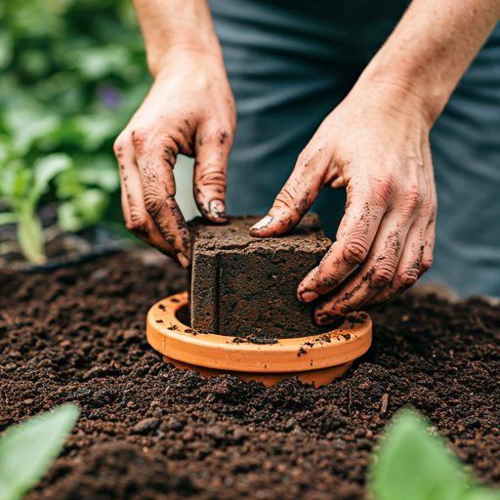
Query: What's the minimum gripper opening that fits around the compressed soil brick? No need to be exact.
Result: 92 millimetres
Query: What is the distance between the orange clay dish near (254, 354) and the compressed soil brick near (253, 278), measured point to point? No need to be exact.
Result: 57 millimetres
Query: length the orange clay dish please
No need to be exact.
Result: 147 millimetres
